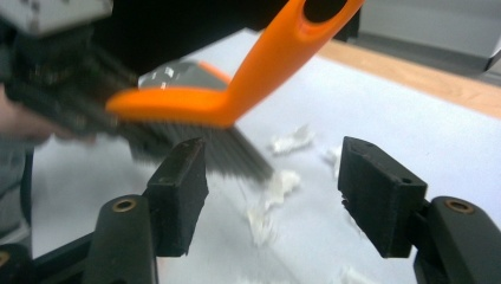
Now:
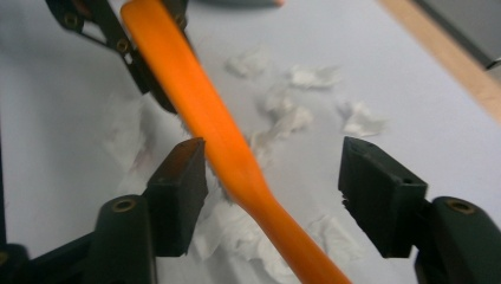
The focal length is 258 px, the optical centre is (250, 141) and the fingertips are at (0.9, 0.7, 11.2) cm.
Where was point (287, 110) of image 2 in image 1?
[272, 178]
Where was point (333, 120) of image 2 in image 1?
[323, 170]
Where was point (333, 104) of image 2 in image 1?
[319, 157]
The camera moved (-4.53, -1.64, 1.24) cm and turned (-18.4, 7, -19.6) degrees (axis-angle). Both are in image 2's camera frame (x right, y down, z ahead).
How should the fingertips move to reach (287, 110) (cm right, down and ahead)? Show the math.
Match in image 1: (272, 178)
Lens distortion: small
Corrected for the turn = (272, 178) rotated by (18.4, -7, 19.6) degrees = (241, 96)
Parallax in x = 241 - 287 = -46 px
Pixels from centre = 241 - 250 = -9 px
Depth = (focal length * move right - pixels from centre * move ahead) / parallax = (258 * (-4.53) - (-9) * 1.24) / (-46) = (-1168.74 - (-11.16)) / (-46) = -1157.58 / (-46) = 25.2 cm
Right of the camera = (x - centre x) * depth / focal length = (287 - 250) * 25.2 / 258 = 3.6 cm
Down from the camera = (y - centre y) * depth / focal length = (110 - 141) * 25.2 / 258 = -3.0 cm
From the fingertips = (right, down, depth) - fingertips = (3.6, -3.0, 25.2) - (0.9, 0.7, 11.2) = (2.7, -3.7, 14.0) cm
Between the fingers? no
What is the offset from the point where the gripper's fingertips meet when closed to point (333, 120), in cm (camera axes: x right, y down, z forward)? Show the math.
Match in image 1: (323, 170)
Lens distortion: small
Corrected for the turn = (323, 170) rotated by (18.4, -7, 19.6) degrees = (291, 105)
Parallax in x = 291 - 333 = -42 px
Pixels from centre = 291 - 250 = 41 px
Depth = (focal length * move right - pixels from centre * move ahead) / parallax = (258 * (-4.53) - 41 * 1.24) / (-42) = (-1168.74 - 50.84) / (-42) = -1219.58 / (-42) = 29.0 cm
Right of the camera ≈ 9.5 cm
Down from the camera ≈ -2.4 cm
From the fingertips = (right, down, depth) - fingertips = (9.5, -2.4, 29.0) - (0.9, 0.7, 11.2) = (8.6, -3.1, 17.8) cm
Between the fingers? no
